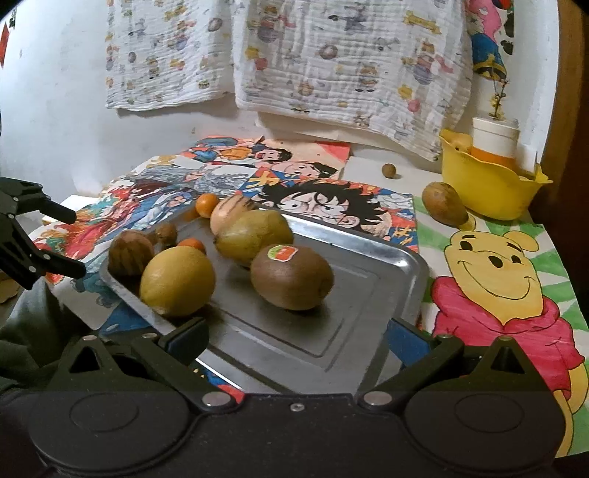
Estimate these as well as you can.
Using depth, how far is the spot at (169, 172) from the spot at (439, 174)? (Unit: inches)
21.2 inches.
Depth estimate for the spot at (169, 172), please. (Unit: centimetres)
46.2 centimetres.
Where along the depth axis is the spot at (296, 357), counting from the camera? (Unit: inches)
7.5 inches.
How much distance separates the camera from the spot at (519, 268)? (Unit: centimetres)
27.6 centimetres.
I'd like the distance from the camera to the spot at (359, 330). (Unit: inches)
8.2 inches.
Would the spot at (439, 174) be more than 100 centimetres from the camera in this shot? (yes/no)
No.
